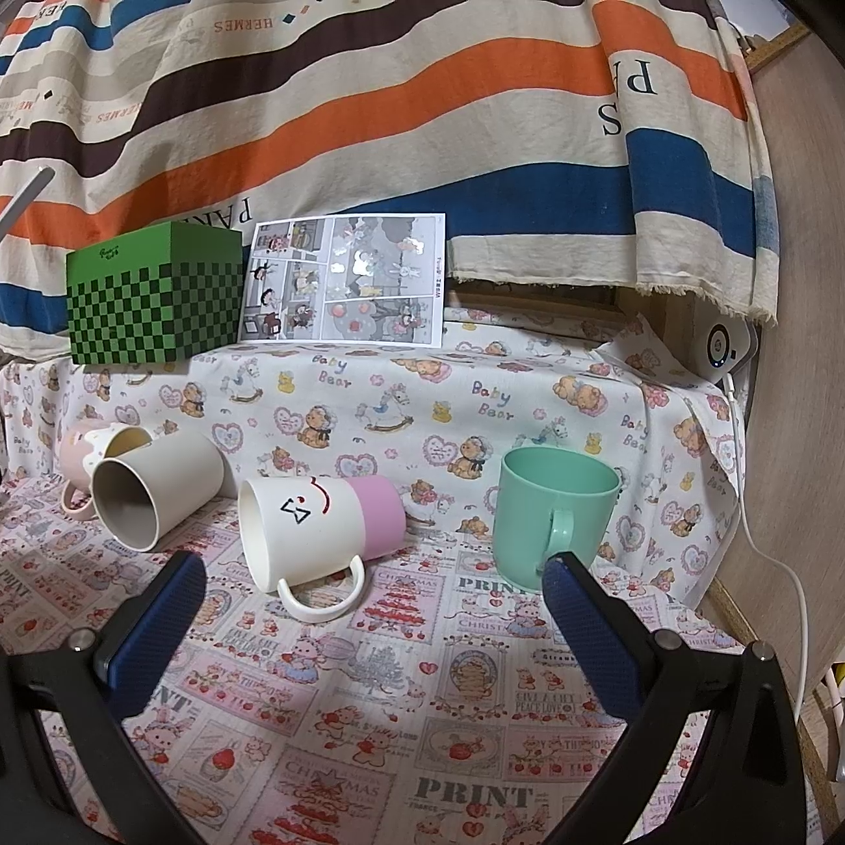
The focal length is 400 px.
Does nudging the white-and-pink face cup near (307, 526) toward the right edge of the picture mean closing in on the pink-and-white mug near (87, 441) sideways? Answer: no
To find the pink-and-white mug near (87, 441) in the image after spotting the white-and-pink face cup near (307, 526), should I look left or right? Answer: left
